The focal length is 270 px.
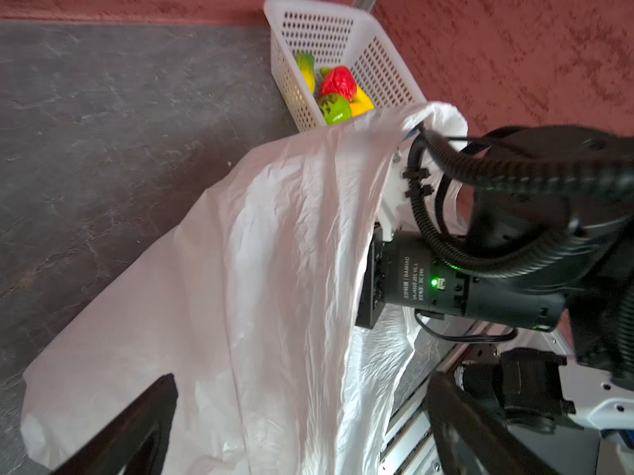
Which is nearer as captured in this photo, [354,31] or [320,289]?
[320,289]

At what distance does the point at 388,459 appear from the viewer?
36.7cm

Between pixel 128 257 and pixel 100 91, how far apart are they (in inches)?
9.58

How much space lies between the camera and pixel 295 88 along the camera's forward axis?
1.438ft

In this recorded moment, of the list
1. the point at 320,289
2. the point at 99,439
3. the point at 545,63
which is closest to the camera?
the point at 99,439

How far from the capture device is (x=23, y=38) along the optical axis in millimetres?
346

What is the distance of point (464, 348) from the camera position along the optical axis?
49.5cm

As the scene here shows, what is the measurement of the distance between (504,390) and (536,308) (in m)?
0.257

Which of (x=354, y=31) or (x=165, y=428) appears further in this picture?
(x=354, y=31)

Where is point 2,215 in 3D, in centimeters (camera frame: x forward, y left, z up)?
(27.4, 34.9, 2.3)

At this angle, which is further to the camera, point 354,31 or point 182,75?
point 354,31

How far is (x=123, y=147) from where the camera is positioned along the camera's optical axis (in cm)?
35.5

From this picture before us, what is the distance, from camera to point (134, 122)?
14.74 inches

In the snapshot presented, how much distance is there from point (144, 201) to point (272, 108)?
28.0cm

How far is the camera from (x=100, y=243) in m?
0.306

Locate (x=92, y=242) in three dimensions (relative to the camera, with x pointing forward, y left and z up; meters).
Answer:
(0.302, 0.268, -0.005)

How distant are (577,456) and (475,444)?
26.80 inches

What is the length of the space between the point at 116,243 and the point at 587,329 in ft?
1.412

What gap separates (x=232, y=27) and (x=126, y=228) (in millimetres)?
442

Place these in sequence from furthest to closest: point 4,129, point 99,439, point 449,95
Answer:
1. point 449,95
2. point 4,129
3. point 99,439

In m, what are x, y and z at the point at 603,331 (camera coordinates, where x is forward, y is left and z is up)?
(0.153, -0.152, -0.047)

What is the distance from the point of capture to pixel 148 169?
0.360 metres

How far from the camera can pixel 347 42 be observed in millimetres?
574
